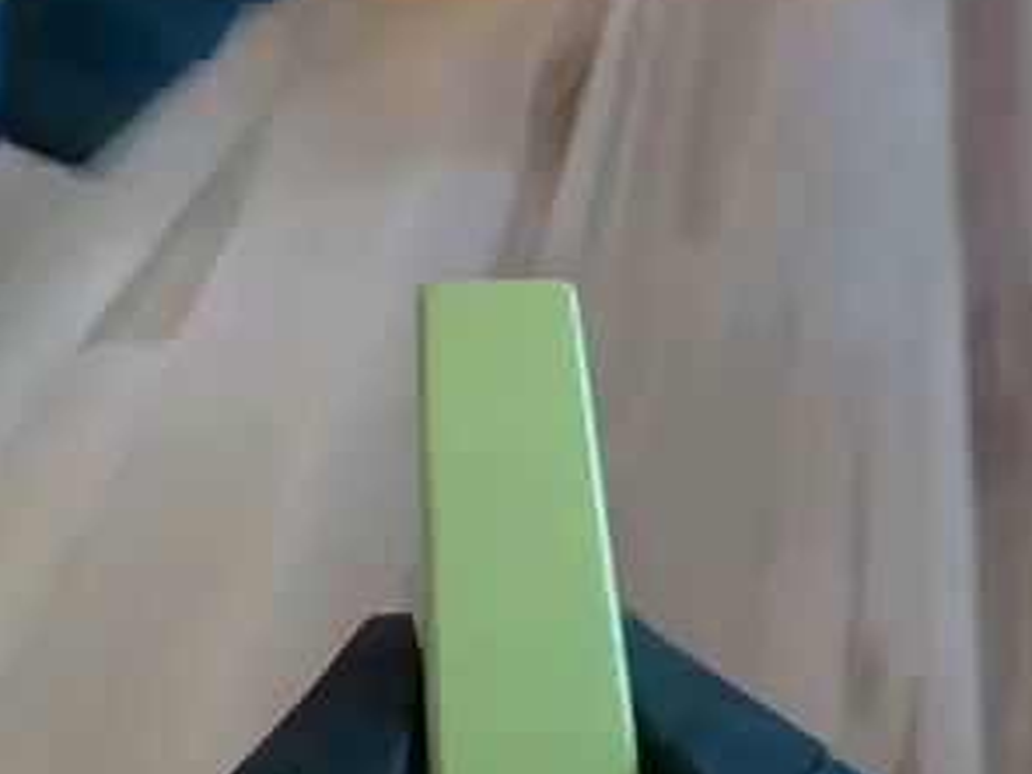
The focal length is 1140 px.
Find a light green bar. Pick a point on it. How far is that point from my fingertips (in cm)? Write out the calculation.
Where the fingertips would meet: pixel (516, 662), depth: about 10.9 cm
Light green bar: pixel (516, 625), depth: about 8.3 cm
Forward = object depth - fingertip depth = 8.3 - 10.9 = -2.6 cm
Right of the fingertips: about -0.3 cm
Down from the fingertips: about -0.7 cm
Total distance = sqrt(forward^2 + right^2 + down^2) = sqrt((-2.6)^2 + (-0.3)^2 + (-0.7)^2) = 2.7 cm
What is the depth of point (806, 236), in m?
0.235
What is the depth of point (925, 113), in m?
0.248
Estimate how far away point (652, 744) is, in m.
0.079
